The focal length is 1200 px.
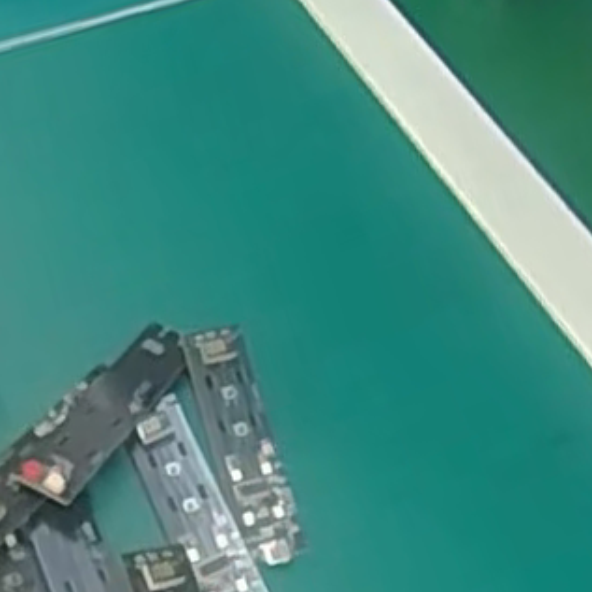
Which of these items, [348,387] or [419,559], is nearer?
[419,559]

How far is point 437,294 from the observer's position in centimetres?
51.1

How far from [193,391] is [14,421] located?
68 millimetres

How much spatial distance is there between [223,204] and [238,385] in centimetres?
10.3

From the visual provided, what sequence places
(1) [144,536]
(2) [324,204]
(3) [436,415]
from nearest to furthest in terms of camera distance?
(1) [144,536] < (3) [436,415] < (2) [324,204]

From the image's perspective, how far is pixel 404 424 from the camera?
46.9cm

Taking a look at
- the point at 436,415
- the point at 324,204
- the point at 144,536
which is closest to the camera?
the point at 144,536

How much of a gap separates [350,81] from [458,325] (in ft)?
0.467

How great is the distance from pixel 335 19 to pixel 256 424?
240 millimetres

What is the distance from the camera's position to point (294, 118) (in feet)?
1.852

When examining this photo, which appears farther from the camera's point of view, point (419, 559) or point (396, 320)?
point (396, 320)

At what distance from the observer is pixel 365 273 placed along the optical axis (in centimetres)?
51.5

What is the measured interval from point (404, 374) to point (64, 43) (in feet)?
0.773

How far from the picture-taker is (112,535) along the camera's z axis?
415mm

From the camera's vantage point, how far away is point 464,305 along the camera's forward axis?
0.508m

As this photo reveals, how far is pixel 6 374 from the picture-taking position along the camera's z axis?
1.485ft

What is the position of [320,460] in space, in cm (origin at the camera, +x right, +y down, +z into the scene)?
(0.8, 6.0, 45.2)

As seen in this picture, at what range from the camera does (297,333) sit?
1.606 feet

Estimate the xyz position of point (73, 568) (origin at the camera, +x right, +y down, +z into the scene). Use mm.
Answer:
(-76, 92, 407)

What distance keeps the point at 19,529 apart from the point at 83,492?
0.026m

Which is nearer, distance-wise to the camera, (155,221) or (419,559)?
(419,559)

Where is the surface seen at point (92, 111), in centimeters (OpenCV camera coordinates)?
(-9.5, -8.6, 54.8)

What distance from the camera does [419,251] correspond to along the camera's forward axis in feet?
1.722
